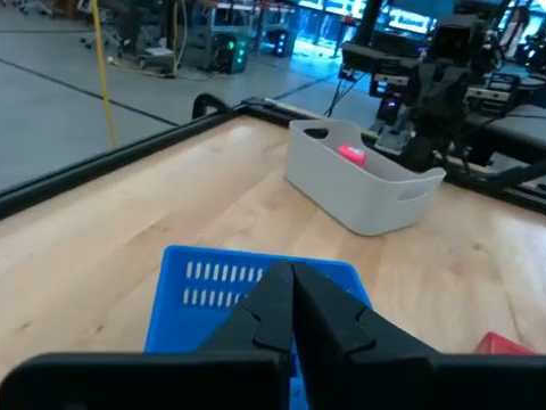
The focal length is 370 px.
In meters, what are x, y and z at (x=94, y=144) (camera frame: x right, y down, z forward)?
(-1.203, -0.410, 2.425)

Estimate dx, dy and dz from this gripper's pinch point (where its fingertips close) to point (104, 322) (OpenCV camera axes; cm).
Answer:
(-13.6, 7.1, 16.7)

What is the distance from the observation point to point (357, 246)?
0.448 m

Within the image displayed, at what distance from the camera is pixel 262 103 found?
827 millimetres

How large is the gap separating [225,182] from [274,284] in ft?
1.434

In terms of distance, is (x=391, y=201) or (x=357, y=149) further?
(x=357, y=149)

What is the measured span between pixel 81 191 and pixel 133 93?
3.456 metres

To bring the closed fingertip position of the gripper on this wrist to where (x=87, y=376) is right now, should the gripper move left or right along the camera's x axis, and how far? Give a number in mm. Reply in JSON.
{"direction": "left", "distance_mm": 23}

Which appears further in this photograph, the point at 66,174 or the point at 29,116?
the point at 29,116

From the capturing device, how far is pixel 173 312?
27.7 centimetres

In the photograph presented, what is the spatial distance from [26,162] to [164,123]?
116.5 cm

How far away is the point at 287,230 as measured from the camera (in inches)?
17.50

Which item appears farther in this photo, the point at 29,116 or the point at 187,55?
the point at 187,55

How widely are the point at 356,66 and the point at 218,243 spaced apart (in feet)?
3.135

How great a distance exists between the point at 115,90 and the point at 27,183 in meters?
3.494

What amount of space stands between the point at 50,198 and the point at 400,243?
423 millimetres

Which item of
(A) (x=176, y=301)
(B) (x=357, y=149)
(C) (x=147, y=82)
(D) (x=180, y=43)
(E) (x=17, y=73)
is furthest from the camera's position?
(D) (x=180, y=43)

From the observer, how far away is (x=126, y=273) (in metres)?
0.326

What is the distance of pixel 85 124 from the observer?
265.2 centimetres

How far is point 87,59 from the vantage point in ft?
13.801

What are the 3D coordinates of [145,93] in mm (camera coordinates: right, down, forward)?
(-1268, -1095, 3584)

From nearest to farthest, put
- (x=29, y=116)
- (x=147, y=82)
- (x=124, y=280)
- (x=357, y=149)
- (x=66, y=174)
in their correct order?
1. (x=124, y=280)
2. (x=66, y=174)
3. (x=357, y=149)
4. (x=29, y=116)
5. (x=147, y=82)

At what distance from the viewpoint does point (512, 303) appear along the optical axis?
0.414m

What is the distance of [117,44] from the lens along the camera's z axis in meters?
4.366

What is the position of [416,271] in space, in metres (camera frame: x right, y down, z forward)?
(0.164, 0.076, 0.429)

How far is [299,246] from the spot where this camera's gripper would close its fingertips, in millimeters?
314

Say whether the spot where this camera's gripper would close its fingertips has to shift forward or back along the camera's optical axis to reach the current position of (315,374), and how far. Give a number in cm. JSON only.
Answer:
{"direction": "back", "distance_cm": 3.2}
